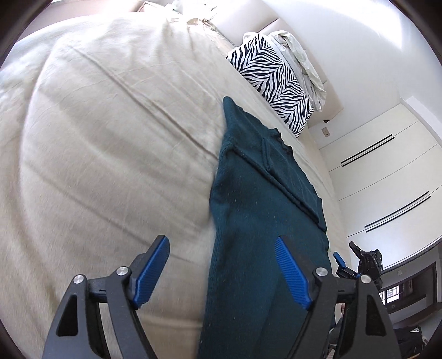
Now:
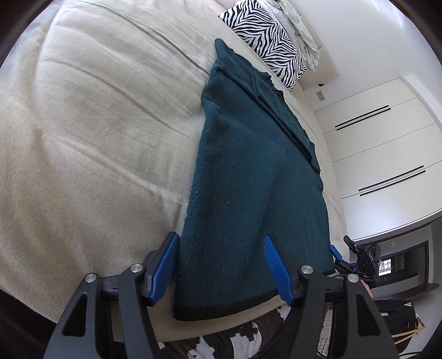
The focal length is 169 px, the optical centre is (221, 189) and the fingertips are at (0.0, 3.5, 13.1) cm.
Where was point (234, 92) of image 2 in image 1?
[244, 177]
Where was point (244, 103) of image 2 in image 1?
[254, 187]
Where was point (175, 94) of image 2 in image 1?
[180, 209]
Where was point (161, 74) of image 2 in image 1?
[164, 183]
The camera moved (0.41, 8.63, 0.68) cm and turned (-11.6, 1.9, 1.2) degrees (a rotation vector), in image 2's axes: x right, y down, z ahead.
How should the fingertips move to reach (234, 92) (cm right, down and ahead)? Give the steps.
Match in image 1: (244, 177)
Lens distortion: too large to triangulate
Depth by eye ≈ 24.5 cm
Right of the camera ≈ 2.0 cm
Down from the camera ≈ -16.0 cm
Offset = (right, down, depth) − fingertips = (2.0, -16.0, 24.5) − (0.0, 3.5, 13.1) = (2.0, -19.5, 11.4) cm
Would closing now pinch that exact spot? no
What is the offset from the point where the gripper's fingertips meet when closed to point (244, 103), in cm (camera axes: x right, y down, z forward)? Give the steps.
Match in image 1: (254, 187)
Lens distortion: too large to triangulate
Depth by eye ≈ 25.8 cm
Right of the camera ≈ 3.8 cm
Down from the camera ≈ -14.5 cm
Offset = (right, down, depth) − fingertips = (3.8, -14.5, 25.8) − (0.0, 3.5, 13.1) = (3.8, -18.0, 12.7) cm
Would closing now pinch that exact spot? no
